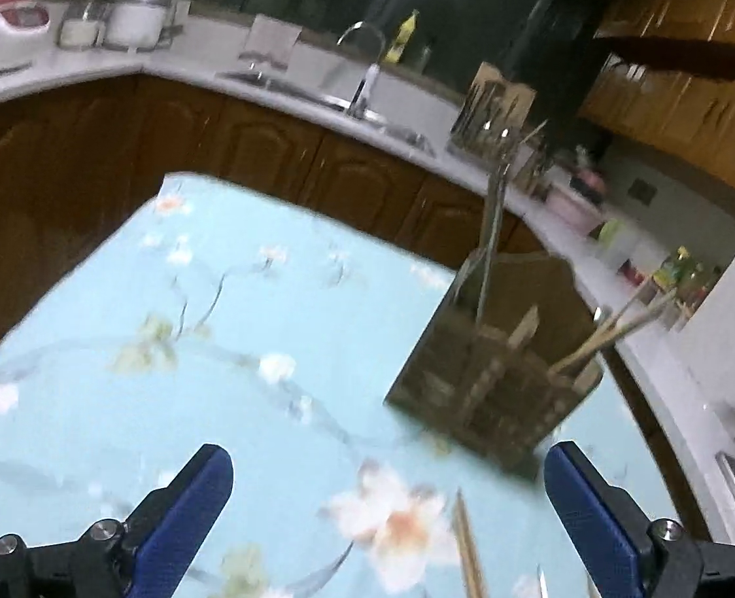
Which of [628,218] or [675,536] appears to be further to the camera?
[628,218]

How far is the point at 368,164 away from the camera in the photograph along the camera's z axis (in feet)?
4.120

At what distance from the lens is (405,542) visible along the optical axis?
0.814 ft

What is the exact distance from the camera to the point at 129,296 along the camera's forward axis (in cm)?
32.8

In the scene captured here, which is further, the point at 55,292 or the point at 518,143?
the point at 518,143

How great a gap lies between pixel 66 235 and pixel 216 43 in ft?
3.543

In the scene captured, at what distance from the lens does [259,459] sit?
26.1 cm

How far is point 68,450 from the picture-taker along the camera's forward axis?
19.4 cm

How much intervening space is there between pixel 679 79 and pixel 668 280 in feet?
2.505

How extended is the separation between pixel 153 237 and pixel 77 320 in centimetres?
15.9

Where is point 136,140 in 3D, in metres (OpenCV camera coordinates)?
(-0.824, -0.581, 1.193)

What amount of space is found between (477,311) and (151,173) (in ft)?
4.508

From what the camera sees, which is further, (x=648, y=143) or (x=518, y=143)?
(x=518, y=143)

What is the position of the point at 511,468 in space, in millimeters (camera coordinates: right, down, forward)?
(138, 160, 344)

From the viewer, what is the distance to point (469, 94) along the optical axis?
146.8 centimetres

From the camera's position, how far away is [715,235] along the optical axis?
0.993 metres

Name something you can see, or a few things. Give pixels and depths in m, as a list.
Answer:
- flowered blue tablecloth (207, 348): 0.322 m
- knife rack (492, 106): 1.448 m
- white counter (191, 73): 1.108 m
- wooden utensil holder (495, 387): 0.317 m

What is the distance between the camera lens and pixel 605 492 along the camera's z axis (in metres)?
0.075
